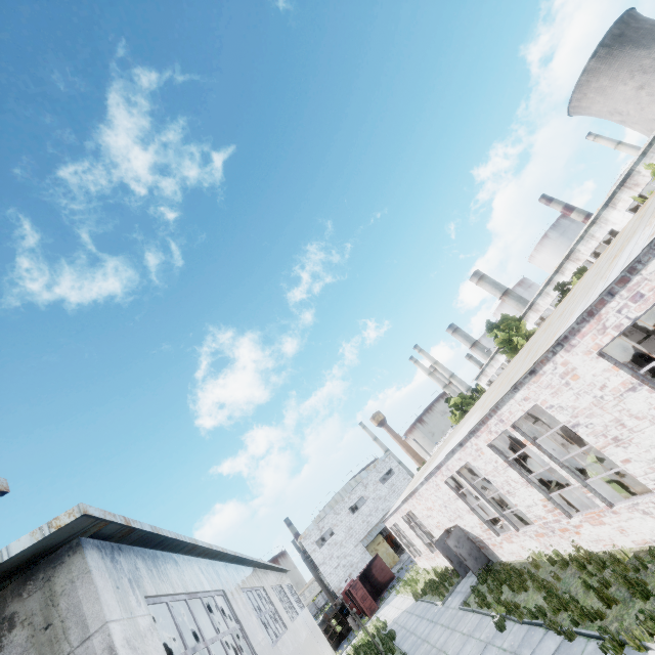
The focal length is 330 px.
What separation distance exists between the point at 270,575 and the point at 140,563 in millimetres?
18464

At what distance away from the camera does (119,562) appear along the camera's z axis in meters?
5.63

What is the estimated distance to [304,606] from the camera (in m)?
28.2

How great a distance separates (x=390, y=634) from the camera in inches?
810

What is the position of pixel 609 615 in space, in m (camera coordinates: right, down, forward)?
(7.05, 7.20, 8.19)

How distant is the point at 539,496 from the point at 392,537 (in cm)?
6180

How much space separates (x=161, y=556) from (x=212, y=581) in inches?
125

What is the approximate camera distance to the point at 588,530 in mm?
10398

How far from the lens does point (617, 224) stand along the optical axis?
109 feet

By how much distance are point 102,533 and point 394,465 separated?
175 feet

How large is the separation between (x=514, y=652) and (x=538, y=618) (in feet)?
4.13

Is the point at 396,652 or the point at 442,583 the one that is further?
the point at 442,583

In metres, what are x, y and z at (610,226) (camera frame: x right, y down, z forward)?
(29.19, -10.40, 33.78)

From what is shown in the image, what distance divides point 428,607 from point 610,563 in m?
15.5

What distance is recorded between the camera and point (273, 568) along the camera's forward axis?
2250cm

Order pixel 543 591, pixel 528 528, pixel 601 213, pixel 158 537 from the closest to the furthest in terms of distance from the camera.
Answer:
pixel 158 537 < pixel 543 591 < pixel 528 528 < pixel 601 213

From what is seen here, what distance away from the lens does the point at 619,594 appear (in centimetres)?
845

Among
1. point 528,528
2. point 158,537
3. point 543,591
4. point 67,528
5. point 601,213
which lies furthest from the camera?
point 601,213

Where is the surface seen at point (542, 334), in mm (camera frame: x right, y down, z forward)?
(7472, 231, 11359)

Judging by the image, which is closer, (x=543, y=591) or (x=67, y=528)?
(x=67, y=528)

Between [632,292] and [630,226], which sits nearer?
[632,292]

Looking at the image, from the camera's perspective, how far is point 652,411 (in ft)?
23.0

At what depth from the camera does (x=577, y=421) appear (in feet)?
28.2
